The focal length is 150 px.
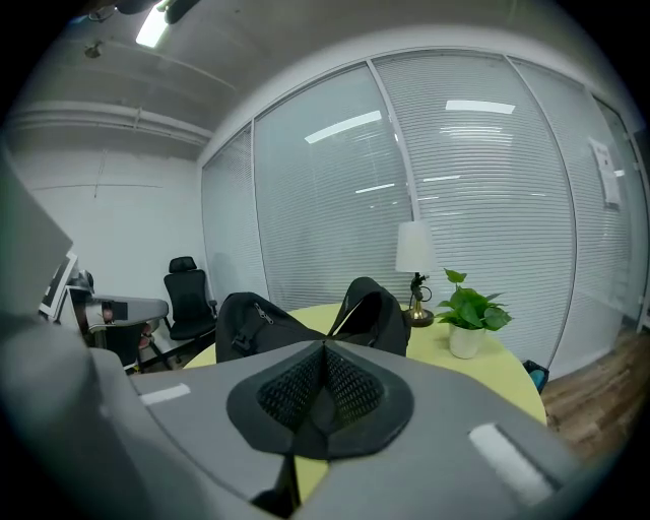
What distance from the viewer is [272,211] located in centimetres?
109.3

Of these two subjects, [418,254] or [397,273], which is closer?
[418,254]

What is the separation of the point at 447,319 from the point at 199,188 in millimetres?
2665

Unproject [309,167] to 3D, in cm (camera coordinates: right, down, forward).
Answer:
(-10.9, -62.0, 92.4)

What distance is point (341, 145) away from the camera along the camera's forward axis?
0.814 m

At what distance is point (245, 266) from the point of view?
51.50 inches

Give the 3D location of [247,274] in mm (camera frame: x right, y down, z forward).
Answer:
(-715, 131, 1307)

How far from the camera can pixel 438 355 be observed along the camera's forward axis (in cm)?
33.8

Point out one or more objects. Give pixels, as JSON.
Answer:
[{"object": "backpack", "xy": [258, 329]}]

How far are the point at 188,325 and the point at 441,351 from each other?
200.4 centimetres

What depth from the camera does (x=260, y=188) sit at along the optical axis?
1.124 metres

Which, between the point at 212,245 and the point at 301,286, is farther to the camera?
the point at 212,245

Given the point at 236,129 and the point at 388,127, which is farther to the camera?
the point at 236,129

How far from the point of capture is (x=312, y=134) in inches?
34.75

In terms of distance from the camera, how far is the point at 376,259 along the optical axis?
820mm

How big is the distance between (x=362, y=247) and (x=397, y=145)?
61.1 centimetres

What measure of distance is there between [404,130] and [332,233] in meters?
0.737

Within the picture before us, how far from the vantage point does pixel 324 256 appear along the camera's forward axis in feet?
3.128
